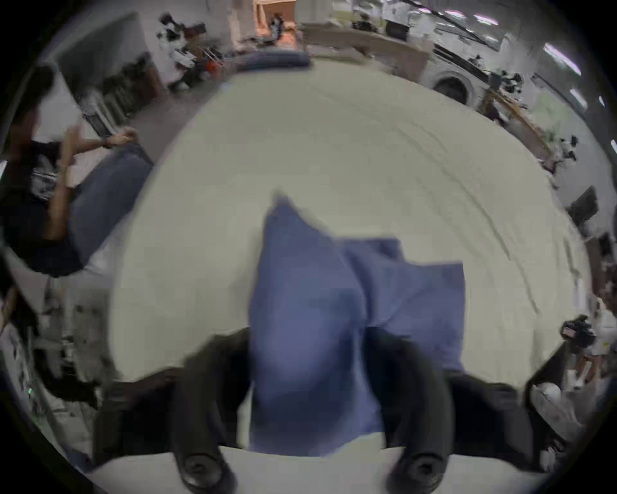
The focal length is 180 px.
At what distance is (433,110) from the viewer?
1.261 ft

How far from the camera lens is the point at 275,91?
34.5cm

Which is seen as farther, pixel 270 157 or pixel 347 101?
pixel 347 101

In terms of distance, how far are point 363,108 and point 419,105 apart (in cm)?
25.1

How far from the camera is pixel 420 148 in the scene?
0.300 m

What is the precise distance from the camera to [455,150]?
1.041 feet

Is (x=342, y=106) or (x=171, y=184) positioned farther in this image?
(x=342, y=106)

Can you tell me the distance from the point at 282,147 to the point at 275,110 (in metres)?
0.129

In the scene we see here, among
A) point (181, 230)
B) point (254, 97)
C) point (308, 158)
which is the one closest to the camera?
point (181, 230)

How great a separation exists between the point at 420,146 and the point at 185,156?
46.5cm

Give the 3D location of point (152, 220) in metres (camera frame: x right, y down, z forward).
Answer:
(-0.243, -0.041, 0.214)

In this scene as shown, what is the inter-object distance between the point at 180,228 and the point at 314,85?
0.473m

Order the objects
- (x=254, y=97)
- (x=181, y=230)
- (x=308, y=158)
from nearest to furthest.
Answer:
1. (x=181, y=230)
2. (x=308, y=158)
3. (x=254, y=97)

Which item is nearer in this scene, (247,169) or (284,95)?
(247,169)

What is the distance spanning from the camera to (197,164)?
0.248 m

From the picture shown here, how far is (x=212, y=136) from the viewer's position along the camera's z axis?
0.273 metres

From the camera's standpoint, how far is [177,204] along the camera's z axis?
0.223 meters

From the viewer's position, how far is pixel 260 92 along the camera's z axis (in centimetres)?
34.2

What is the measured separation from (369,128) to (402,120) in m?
0.125

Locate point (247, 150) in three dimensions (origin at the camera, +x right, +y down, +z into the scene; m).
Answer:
(-0.099, -0.159, 0.262)

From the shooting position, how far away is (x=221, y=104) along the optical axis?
1.067 ft

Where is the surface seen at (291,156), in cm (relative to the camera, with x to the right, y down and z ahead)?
(-2.7, -14.2, 26.4)

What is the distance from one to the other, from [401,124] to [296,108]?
239 millimetres
